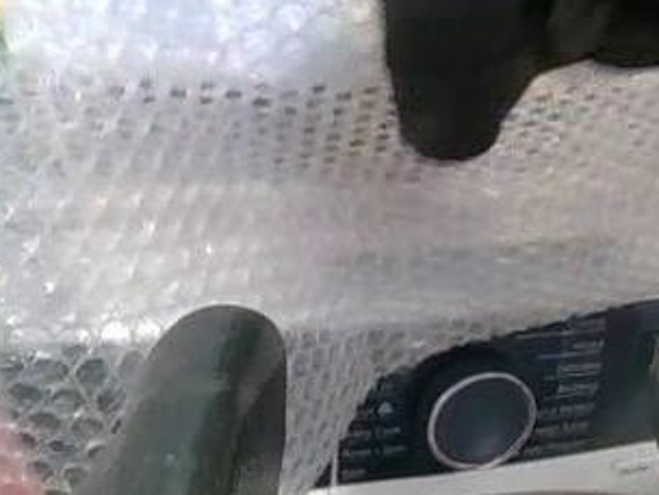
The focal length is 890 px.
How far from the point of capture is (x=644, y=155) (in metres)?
0.291

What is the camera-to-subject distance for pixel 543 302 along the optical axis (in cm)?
34.5

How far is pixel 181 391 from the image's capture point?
7.7cm

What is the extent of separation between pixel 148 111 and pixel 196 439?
0.520 ft

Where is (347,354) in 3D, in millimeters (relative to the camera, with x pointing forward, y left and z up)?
(330, -8, -41)

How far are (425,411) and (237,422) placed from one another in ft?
1.003

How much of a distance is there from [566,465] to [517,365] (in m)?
0.109

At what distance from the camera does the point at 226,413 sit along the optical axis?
75 mm

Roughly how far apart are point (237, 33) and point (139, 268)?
0.226 feet

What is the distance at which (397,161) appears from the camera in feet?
0.855

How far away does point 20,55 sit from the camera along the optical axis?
19.6 centimetres

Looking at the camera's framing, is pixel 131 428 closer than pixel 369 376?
Yes

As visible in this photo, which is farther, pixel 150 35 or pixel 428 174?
pixel 428 174

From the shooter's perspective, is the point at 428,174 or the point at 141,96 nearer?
the point at 141,96

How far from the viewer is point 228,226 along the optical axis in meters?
0.253

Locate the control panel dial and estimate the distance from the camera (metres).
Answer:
(482, 415), 0.379 metres

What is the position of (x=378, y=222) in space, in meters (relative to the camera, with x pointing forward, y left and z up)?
(0.278, -0.016, 0.008)

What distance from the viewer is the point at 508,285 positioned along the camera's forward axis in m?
0.329
